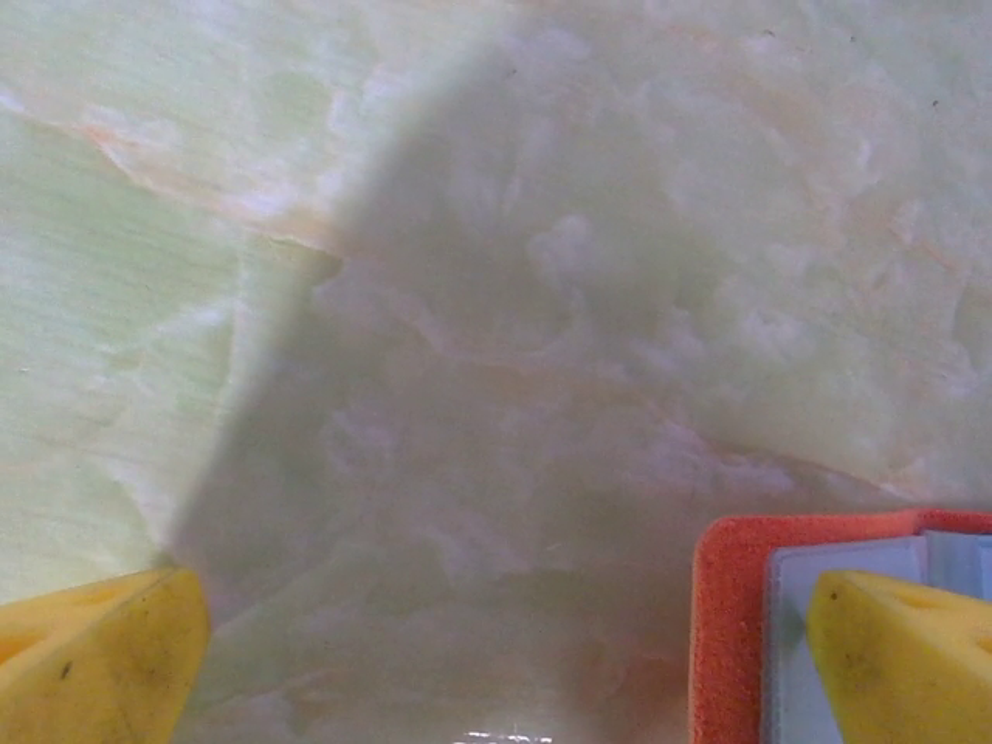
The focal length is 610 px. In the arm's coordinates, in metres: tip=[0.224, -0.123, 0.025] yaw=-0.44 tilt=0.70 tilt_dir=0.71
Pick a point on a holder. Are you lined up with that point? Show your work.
Holder: pixel (729, 620)
Spot straight below the gripper: (476, 547)
Offset right in the picture ≈ 0.046 m
Offset up in the picture ≈ -0.014 m
Picture right, in the arm's axes = (cos(yaw), sin(yaw)) = (cos(-0.44), sin(-0.44)) = (0.905, -0.426)
Picture up, in the arm's axes = (-sin(yaw), cos(yaw)) = (0.426, 0.905)
Move = offset right * picture right + offset up * picture up = 0.046 * (0.905, -0.426) + (-0.014) * (0.426, 0.905) = (0.036, -0.032) m
New position = tip + move = (0.224, -0.123) + (0.036, -0.032) = (0.260, -0.155) m
Length of the move = sqrt(0.036^2 + (-0.032)^2) = 0.048 m
Lined up (within 0.02 m)? 0.048 >= 0.02, so no
